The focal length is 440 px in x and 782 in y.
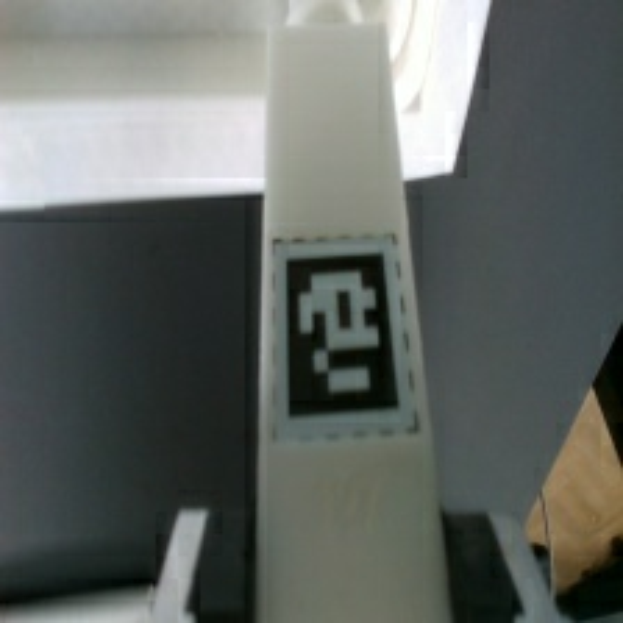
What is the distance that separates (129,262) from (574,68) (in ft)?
0.743

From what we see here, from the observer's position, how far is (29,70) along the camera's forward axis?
166mm

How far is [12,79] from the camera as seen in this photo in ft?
0.536

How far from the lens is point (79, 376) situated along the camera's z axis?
0.260 metres

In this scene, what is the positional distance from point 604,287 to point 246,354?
232mm

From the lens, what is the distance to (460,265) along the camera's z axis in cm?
25.9

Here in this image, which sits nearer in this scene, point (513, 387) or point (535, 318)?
point (535, 318)

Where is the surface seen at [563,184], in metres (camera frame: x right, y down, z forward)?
(0.136, -0.038, 0.242)

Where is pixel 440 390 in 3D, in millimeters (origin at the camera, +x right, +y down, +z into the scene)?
(88, 33, 311)

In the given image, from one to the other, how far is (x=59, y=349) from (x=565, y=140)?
0.281m

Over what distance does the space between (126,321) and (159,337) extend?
0.018 m

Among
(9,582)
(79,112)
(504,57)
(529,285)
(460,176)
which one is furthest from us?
(9,582)

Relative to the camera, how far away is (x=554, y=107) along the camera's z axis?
219mm

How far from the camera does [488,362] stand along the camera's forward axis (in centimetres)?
30.4

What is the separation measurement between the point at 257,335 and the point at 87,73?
0.125 meters

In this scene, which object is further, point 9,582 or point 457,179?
point 9,582

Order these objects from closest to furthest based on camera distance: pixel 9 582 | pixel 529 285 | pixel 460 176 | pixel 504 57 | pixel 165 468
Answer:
pixel 504 57
pixel 460 176
pixel 529 285
pixel 165 468
pixel 9 582

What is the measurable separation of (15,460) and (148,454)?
8.3 centimetres

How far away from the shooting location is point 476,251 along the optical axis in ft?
0.840

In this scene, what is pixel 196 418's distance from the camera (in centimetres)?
29.0

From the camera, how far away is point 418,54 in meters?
0.165

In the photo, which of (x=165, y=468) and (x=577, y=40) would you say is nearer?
(x=577, y=40)

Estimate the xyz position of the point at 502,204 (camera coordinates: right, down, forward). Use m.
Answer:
(0.102, -0.032, 0.242)
